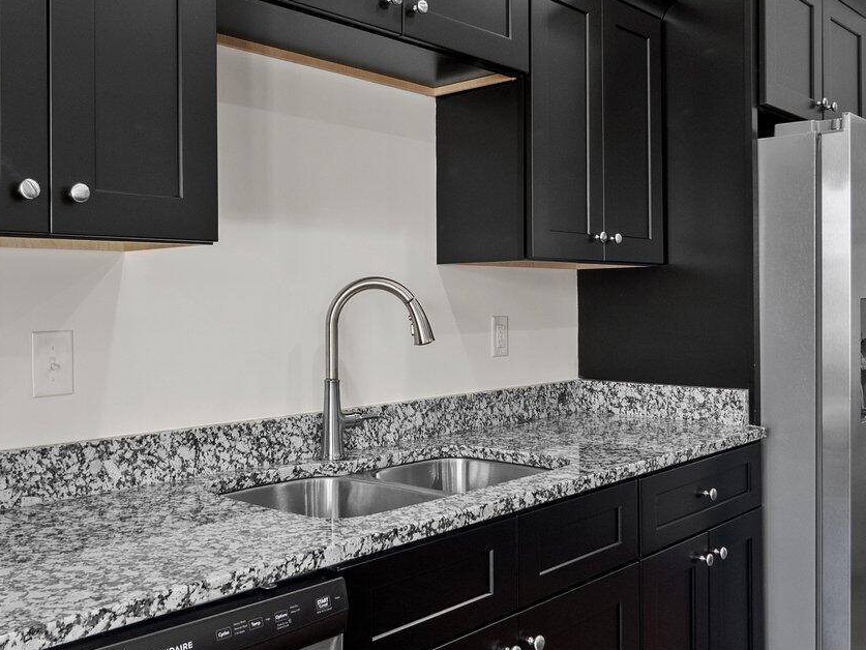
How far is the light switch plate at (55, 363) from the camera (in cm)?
164.0
